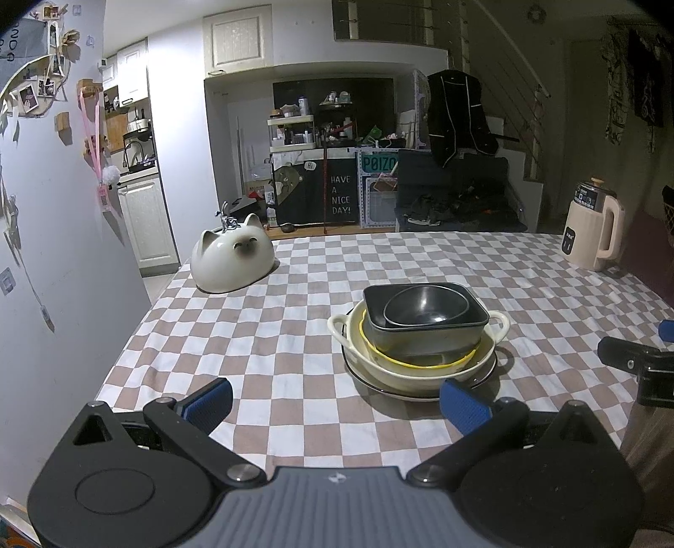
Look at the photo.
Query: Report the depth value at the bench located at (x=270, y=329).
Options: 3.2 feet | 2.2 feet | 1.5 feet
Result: 1.5 feet
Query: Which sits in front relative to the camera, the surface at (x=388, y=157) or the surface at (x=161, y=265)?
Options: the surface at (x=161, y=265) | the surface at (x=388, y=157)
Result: the surface at (x=388, y=157)
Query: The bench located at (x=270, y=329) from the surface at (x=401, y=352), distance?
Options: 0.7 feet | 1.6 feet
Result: 0.7 feet
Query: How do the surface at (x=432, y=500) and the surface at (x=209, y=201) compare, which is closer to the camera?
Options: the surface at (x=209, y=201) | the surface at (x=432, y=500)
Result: the surface at (x=432, y=500)
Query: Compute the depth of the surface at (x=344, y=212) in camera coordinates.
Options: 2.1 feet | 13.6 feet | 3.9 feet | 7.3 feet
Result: 7.3 feet
